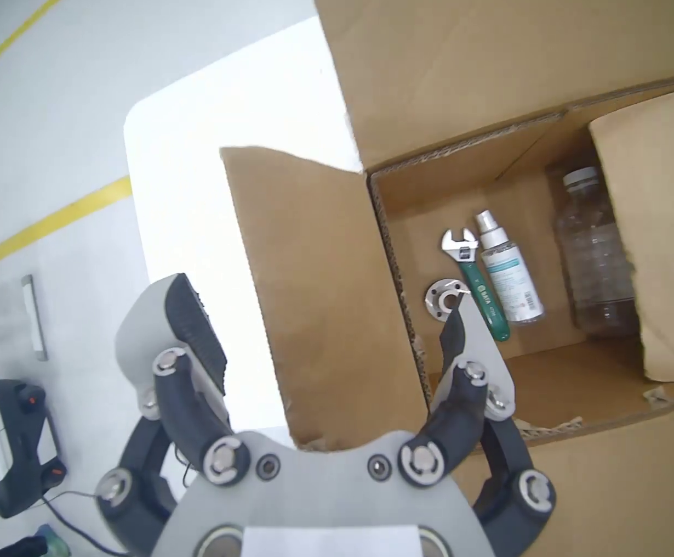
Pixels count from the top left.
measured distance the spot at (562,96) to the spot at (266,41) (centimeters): 41.3
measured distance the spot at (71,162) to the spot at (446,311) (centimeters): 177.7
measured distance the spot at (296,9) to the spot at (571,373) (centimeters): 146.6
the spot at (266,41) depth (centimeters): 38.5
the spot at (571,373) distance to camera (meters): 0.252
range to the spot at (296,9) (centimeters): 101.1
